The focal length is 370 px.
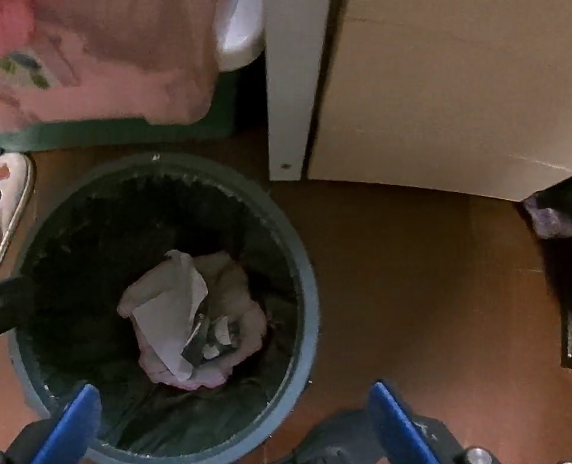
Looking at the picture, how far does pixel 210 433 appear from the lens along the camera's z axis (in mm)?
278

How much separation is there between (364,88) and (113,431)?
39.4cm

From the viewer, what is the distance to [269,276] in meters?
0.370

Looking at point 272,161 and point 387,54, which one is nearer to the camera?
point 387,54

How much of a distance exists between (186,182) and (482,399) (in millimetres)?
603

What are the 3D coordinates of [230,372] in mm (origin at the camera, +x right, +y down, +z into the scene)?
(-74, 190, 467)

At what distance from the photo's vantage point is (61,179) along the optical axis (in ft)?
1.959

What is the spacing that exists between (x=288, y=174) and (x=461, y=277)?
346 millimetres

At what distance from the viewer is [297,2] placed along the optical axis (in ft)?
0.777

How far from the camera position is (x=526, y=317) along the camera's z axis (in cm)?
57.8

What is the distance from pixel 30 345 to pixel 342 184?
514mm

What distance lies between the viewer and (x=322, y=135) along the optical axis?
42.8 cm

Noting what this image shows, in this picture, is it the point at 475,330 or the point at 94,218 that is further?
the point at 475,330

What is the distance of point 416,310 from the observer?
1.875ft

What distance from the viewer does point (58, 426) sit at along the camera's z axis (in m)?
0.072

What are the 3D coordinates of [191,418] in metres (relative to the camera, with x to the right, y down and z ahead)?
(-0.091, 0.185, 0.322)

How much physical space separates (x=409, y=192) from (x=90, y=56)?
0.547 meters

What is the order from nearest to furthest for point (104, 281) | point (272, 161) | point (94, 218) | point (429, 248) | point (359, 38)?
point (359, 38) → point (94, 218) → point (104, 281) → point (272, 161) → point (429, 248)

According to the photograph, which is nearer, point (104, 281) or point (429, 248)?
point (104, 281)

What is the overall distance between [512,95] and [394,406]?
33.2 cm

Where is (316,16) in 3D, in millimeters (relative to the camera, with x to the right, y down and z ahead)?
(30, -171, 253)

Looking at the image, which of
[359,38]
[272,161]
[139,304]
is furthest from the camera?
[272,161]

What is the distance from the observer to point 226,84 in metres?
0.437
